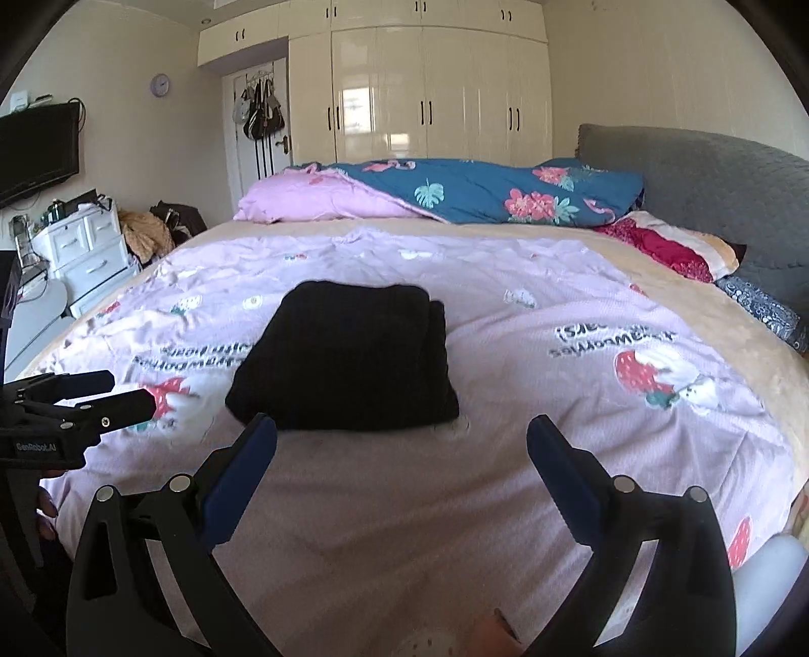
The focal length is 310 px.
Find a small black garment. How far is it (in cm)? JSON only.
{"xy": [341, 357], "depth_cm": 25.9}
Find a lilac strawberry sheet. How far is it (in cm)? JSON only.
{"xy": [366, 542], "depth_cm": 15.8}
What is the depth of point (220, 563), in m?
0.135
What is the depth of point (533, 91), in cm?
200.4
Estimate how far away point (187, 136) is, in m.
1.947
